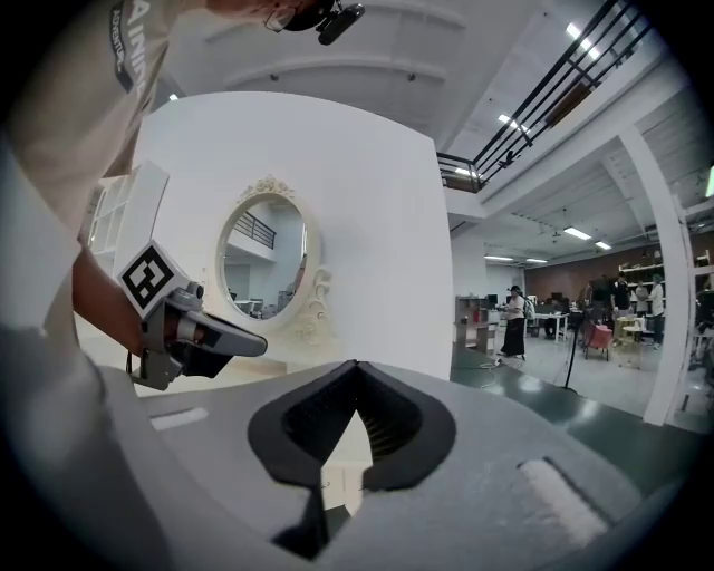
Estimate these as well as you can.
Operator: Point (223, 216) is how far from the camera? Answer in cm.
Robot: About 64.4cm.
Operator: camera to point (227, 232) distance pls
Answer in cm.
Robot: Looks like 67.2cm.
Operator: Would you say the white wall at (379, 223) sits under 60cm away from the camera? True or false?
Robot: False.
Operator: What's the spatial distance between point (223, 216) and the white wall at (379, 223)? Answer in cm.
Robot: 73.4cm
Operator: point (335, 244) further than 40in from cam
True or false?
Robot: False.
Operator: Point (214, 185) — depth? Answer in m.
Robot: I'd estimate 0.665m.
